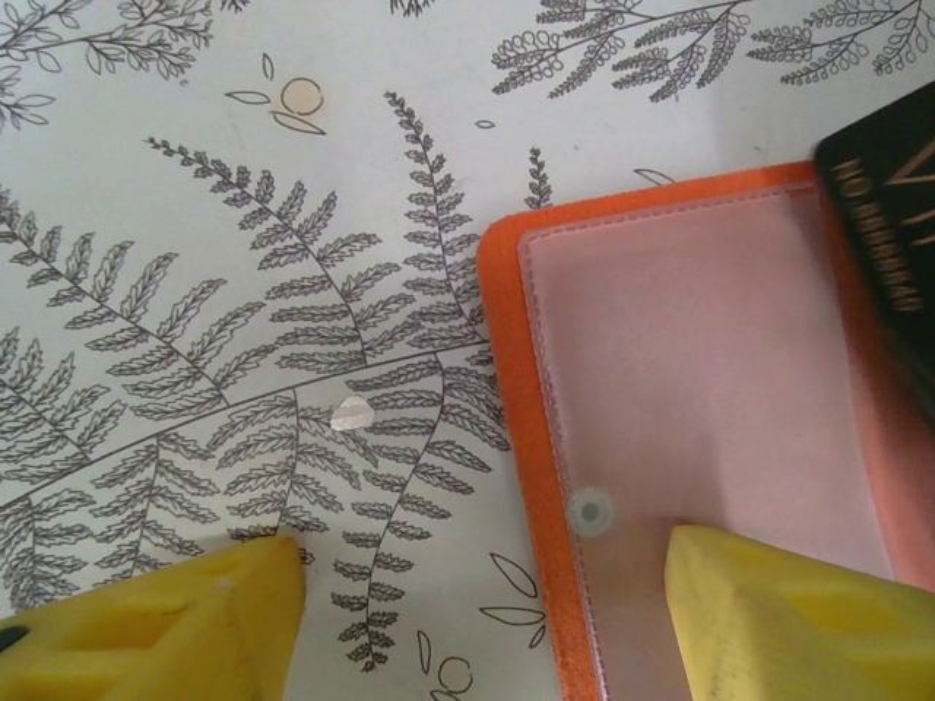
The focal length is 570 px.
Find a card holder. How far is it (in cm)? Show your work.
Pixel: (693, 371)
Opposite edges: (521, 474), (903, 396)
Span in pixels = √((903 − 521)² + (474 − 396)²) = 390 px
Actual span ≈ 6.7 cm
Depth = focal length × actual span / span in pixels = 570 × 6.7 / 390 = 9.8 cm
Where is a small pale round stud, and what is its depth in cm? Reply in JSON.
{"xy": [592, 504], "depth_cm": 9.6}
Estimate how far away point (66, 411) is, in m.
0.10
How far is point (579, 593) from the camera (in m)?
0.10
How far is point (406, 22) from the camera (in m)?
0.10
